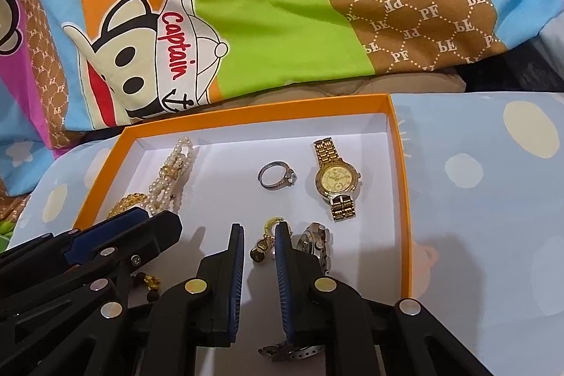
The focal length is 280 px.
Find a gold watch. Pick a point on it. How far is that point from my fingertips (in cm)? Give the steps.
Where the fingertips would meet: at (261, 241), depth ≈ 12.9 cm
Gold watch: at (337, 178), depth ≈ 14.3 cm
Ahead = object depth - fingertip depth = 14.3 - 12.9 = 1.4 cm
Right of the fingertips ≈ 4.1 cm
Down from the fingertips ≈ -3.0 cm
Distance = √(ahead² + right² + down²) = √(1.4² + 4.1² + (-3.0)²) = 5.3 cm
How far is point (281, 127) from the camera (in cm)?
18.0
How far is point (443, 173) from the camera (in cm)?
13.1
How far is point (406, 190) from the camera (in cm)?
10.7
